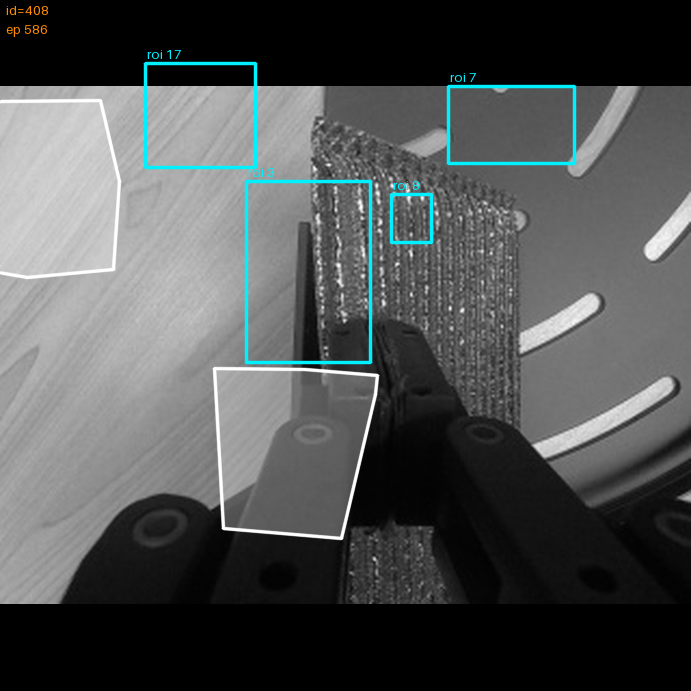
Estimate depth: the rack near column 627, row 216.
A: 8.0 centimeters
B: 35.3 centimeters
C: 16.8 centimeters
C
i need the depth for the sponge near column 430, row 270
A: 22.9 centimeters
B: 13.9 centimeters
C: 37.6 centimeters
B
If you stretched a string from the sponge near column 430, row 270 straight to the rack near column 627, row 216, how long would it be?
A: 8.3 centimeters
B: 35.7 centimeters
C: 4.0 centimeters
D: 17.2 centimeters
A
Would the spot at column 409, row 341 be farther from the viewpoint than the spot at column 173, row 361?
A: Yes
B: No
B
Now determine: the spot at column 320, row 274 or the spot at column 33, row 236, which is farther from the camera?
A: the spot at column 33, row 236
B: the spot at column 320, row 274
A
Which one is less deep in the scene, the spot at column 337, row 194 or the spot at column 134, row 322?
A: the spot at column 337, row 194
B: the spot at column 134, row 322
A
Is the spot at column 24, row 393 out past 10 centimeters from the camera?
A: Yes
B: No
A
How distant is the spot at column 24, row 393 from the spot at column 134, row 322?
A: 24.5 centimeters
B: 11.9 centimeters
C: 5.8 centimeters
C
